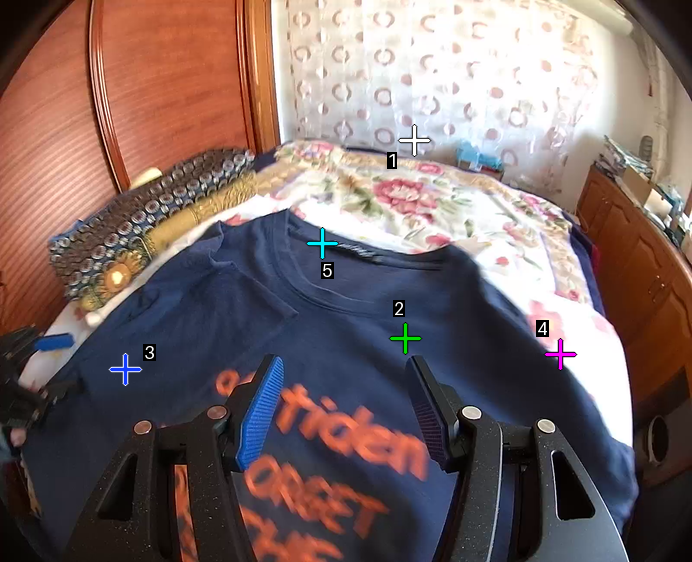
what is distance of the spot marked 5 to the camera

It's 24.2 cm away.

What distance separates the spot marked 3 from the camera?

14.8 cm.

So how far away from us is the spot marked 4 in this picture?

I'd estimate 15.2 cm.

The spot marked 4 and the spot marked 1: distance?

Around 184.5 cm, point to point.

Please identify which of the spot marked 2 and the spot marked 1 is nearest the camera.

Pretty sure it's the spot marked 2.

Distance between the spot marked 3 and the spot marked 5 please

approx 20.2 cm

